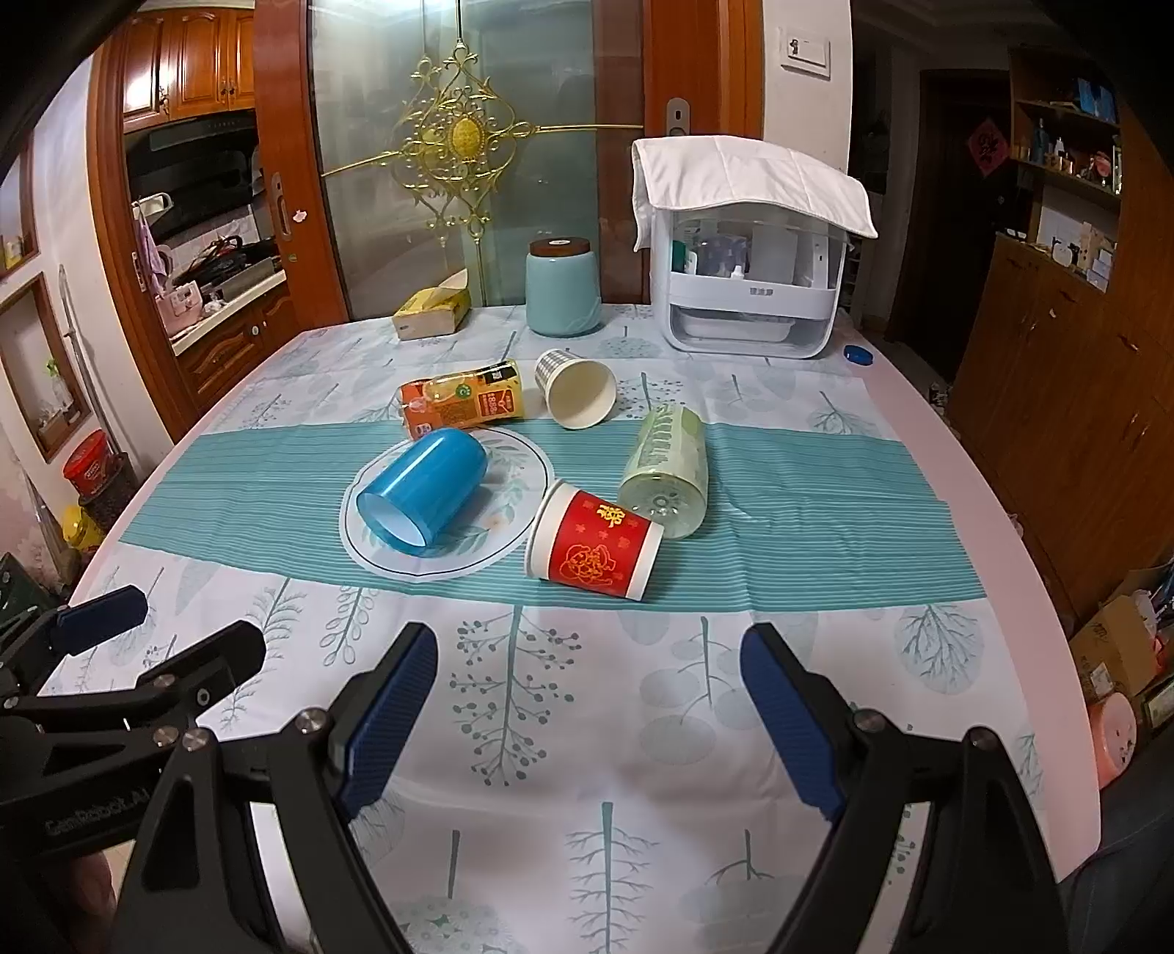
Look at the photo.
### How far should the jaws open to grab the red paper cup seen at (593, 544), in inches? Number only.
3.0

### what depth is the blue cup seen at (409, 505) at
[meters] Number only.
0.303

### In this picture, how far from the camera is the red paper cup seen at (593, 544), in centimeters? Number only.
27.4

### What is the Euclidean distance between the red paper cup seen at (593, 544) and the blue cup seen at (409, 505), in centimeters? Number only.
13.6

